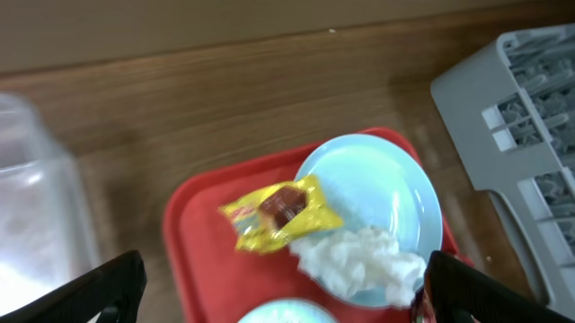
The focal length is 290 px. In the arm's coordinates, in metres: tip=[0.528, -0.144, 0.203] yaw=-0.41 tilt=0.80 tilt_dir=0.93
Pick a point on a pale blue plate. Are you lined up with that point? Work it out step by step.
Pale blue plate: at (375, 184)
Going straight down, the gripper lands at: (236, 259)
Error right in the picture: about 0.158 m
Error up in the picture: about 0.086 m
Picture right, in the arm's axes = (cos(yaw), sin(yaw)) = (cos(-0.41), sin(-0.41)) = (0.917, -0.399)
Picture up, in the arm's axes = (-sin(yaw), cos(yaw)) = (0.399, 0.917)
Move = error right * picture right + error up * picture up = 0.158 * (0.917, -0.399) + 0.086 * (0.399, 0.917) = (0.179, 0.016) m
Target = tip + move = (0.528, -0.144) + (0.179, 0.016) = (0.707, -0.128) m
Distance to move = sqrt(0.179^2 + 0.016^2) = 0.180 m
Lined up (within 0.02 m)? 0.180 >= 0.02, so no
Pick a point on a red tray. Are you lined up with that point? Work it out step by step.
Red tray: at (228, 279)
Going straight down, the gripper lands at: (236, 259)
Error right in the picture: about -0.006 m
Error up in the picture: about -0.019 m
Picture right, in the arm's axes = (cos(yaw), sin(yaw)) = (cos(-0.41), sin(-0.41)) = (0.917, -0.399)
Picture up, in the arm's axes = (-sin(yaw), cos(yaw)) = (0.399, 0.917)
Move = error right * picture right + error up * picture up = -0.006 * (0.917, -0.399) + (-0.019) * (0.399, 0.917) = (-0.013, -0.015) m
Target = tip + move = (0.528, -0.144) + (-0.013, -0.015) = (0.515, -0.159) m
Distance to move = sqrt((-0.013)^2 + (-0.015)^2) = 0.01985 m
Lined up (within 0.02 m)? 0.01985 < 0.02, so yes
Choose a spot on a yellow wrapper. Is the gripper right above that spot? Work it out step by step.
Yellow wrapper: at (282, 212)
Going straight down, the gripper lands at: (236, 259)
Error right in the picture: about 0.032 m
Error up in the picture: about 0.039 m
Picture right, in the arm's axes = (cos(yaw), sin(yaw)) = (cos(-0.41), sin(-0.41)) = (0.917, -0.399)
Picture up, in the arm's axes = (-sin(yaw), cos(yaw)) = (0.399, 0.917)
Move = error right * picture right + error up * picture up = 0.032 * (0.917, -0.399) + 0.039 * (0.399, 0.917) = (0.045, 0.023) m
Target = tip + move = (0.528, -0.144) + (0.045, 0.023) = (0.573, -0.121) m
Distance to move = sqrt(0.045^2 + 0.023^2) = 0.051 m
Lined up (within 0.02 m)? 0.051 >= 0.02, so no
